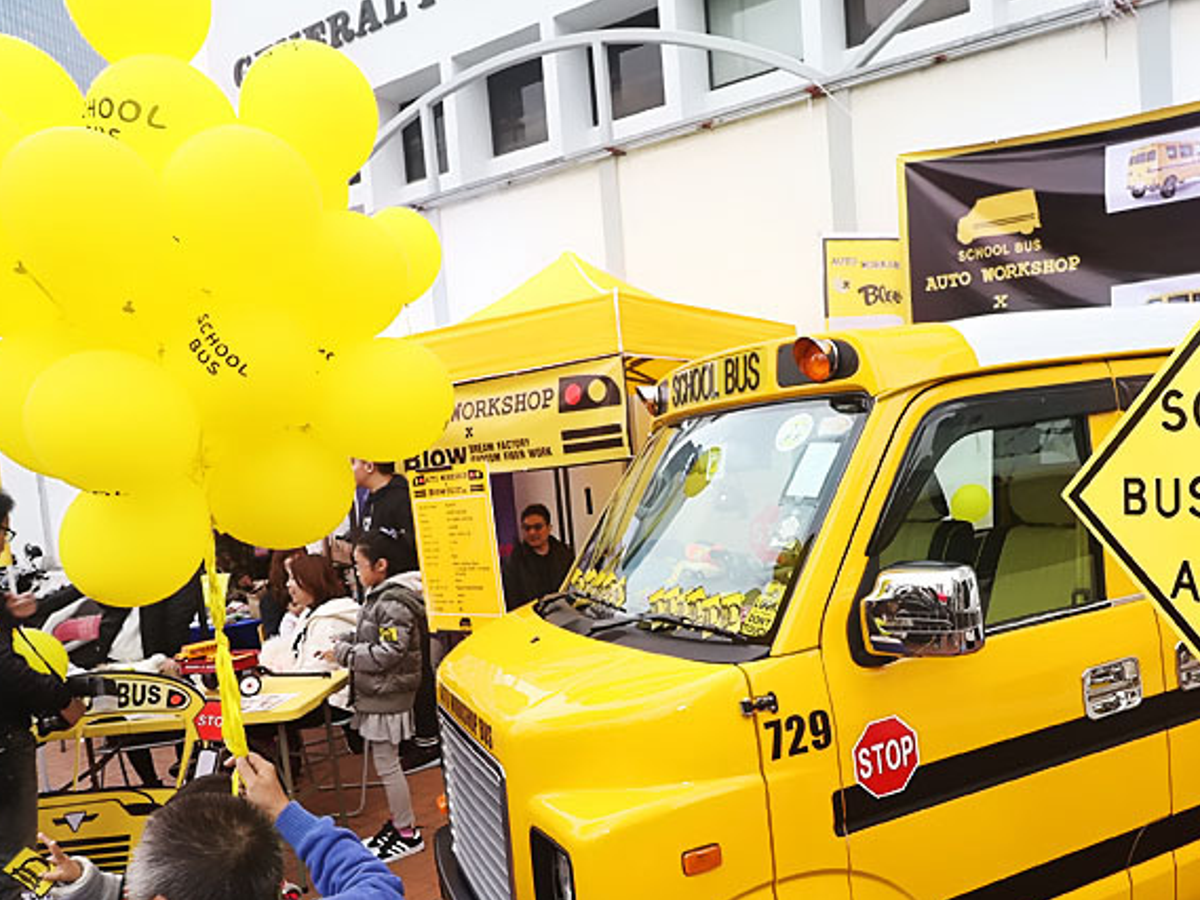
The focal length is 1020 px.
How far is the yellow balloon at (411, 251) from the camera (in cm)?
359.8
